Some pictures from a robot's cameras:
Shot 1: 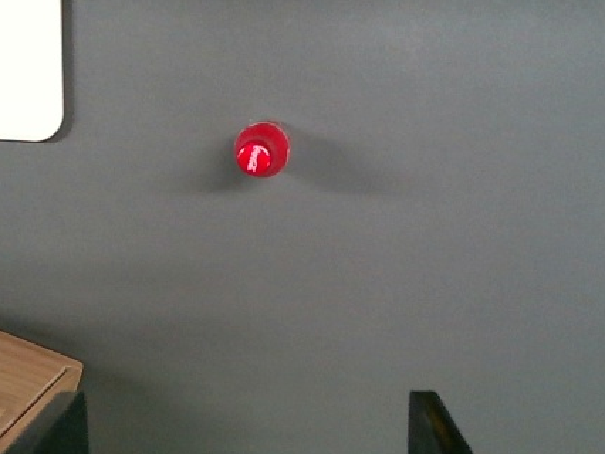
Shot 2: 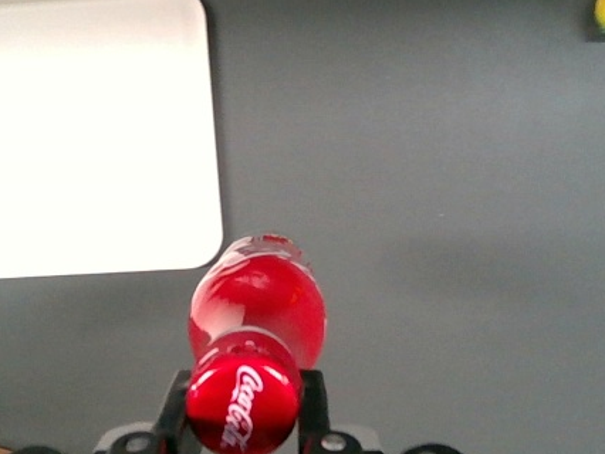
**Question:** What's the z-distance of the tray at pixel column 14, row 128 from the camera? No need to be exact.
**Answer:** 510 millimeters

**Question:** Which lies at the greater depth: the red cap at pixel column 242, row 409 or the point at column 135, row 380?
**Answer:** the point at column 135, row 380

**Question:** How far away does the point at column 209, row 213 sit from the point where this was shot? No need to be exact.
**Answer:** 525 millimeters

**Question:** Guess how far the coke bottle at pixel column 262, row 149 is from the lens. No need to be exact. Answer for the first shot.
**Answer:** 434 millimeters

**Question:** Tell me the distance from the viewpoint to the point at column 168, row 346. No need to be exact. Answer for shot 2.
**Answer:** 549 millimeters

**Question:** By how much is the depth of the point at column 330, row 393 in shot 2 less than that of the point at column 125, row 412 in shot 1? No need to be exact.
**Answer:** 129 millimeters

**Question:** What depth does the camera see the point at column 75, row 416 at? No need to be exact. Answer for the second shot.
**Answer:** 559 millimeters

